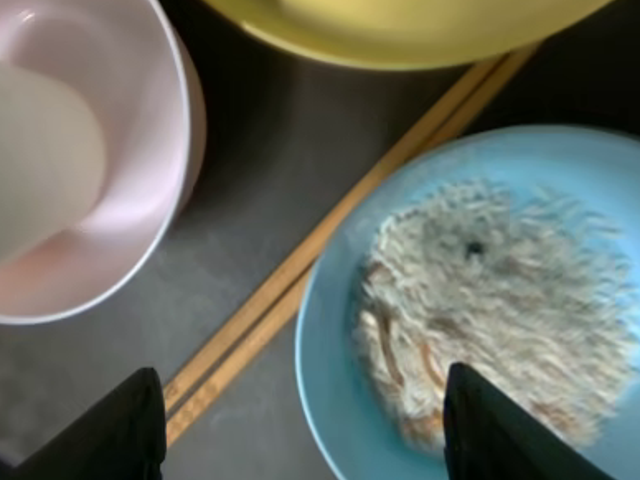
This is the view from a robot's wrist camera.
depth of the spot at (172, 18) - 0.18 metres
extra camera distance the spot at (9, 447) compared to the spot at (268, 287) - 0.03 metres
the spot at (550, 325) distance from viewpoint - 0.17 metres
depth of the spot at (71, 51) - 0.19 metres
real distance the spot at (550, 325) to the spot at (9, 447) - 0.22 metres
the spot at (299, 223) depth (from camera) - 0.19 metres
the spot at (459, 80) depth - 0.17 metres
